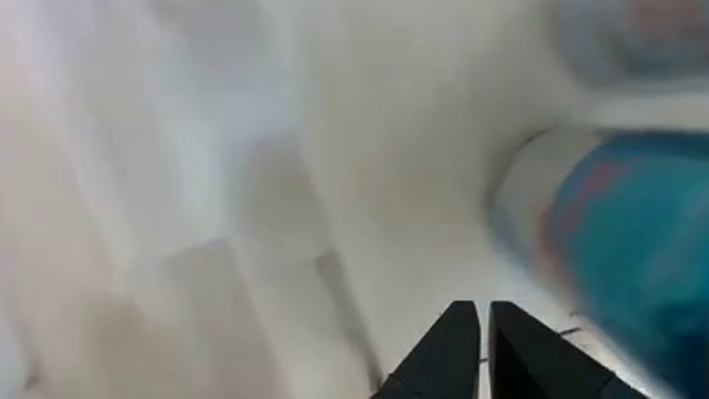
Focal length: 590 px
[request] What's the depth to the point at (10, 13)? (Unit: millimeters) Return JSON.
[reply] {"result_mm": 235}
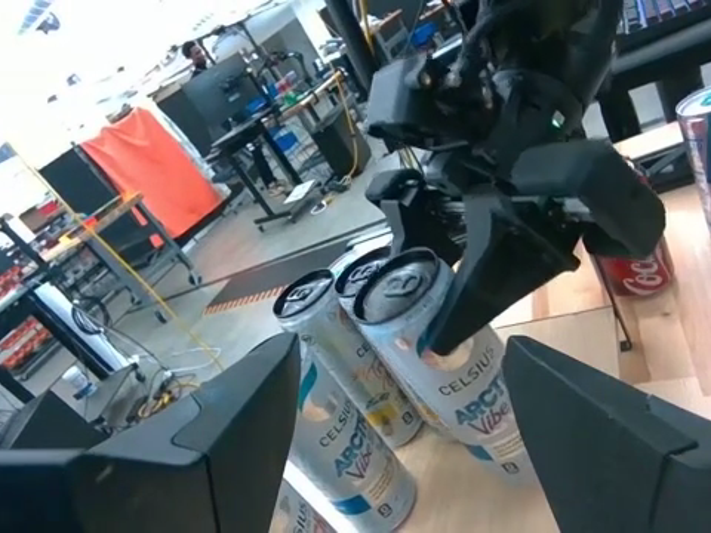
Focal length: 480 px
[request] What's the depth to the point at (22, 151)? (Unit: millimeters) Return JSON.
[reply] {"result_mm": 4374}
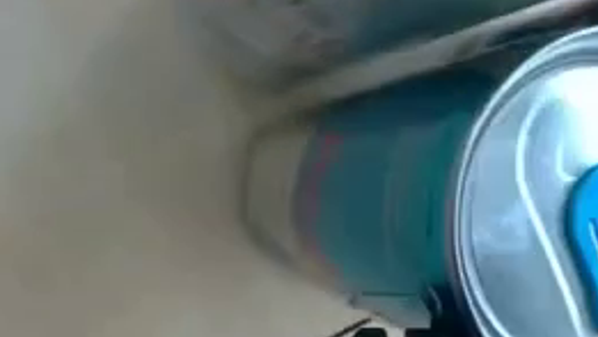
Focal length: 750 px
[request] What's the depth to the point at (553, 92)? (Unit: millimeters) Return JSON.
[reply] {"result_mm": 97}
